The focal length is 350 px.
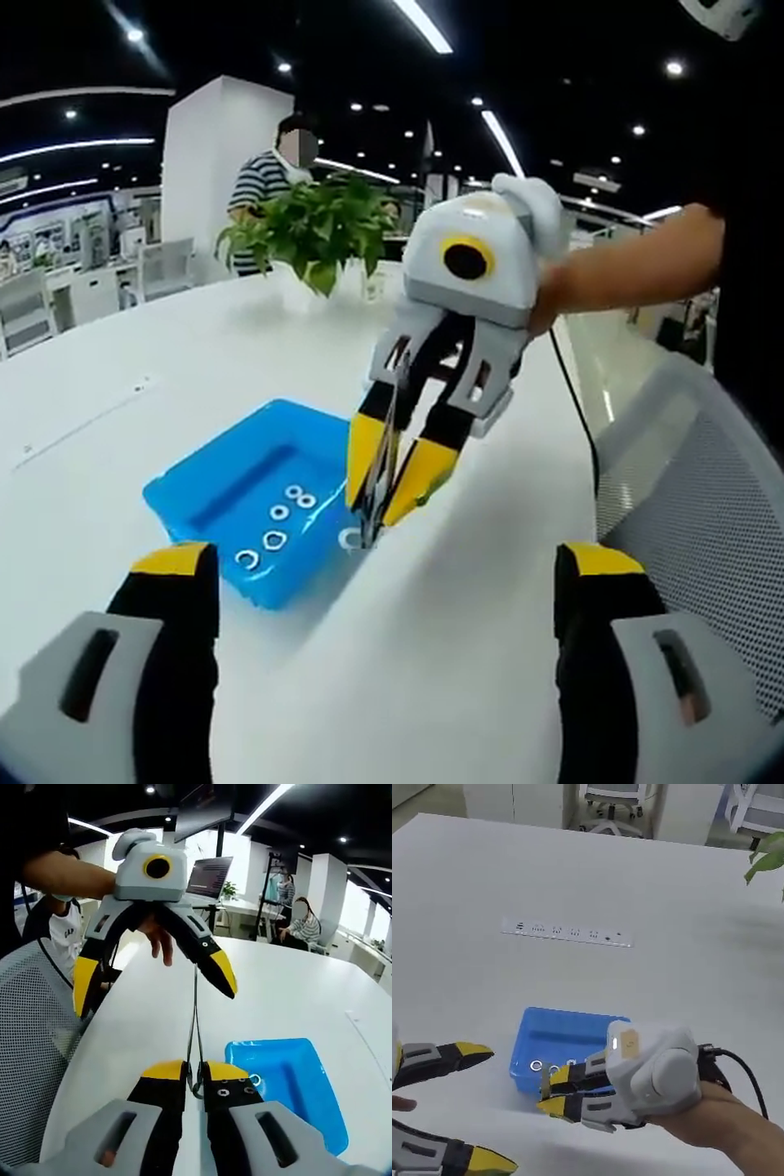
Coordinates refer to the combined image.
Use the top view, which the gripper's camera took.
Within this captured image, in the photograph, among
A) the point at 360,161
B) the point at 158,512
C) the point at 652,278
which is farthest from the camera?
the point at 360,161

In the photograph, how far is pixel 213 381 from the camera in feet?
1.491

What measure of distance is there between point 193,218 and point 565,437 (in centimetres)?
343.4

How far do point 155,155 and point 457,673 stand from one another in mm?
5796

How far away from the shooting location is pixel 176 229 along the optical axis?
8.702ft

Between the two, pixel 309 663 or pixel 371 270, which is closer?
pixel 309 663

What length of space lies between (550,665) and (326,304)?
872 millimetres

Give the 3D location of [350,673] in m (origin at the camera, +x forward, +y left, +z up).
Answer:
(0.151, 0.023, -0.165)

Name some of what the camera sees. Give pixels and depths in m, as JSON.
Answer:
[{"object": "blue container", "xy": [220, 480], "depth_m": 0.263}]

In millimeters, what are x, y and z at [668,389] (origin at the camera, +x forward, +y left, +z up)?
(297, -313, 3)

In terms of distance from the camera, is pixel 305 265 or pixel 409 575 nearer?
pixel 409 575

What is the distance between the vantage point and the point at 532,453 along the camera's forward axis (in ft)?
1.202

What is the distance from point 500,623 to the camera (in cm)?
18.7

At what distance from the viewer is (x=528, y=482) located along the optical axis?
12.61 inches

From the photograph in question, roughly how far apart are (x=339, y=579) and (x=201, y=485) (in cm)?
13.2

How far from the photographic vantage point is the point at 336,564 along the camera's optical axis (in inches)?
8.89

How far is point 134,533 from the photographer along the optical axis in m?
0.209

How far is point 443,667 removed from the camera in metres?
0.158
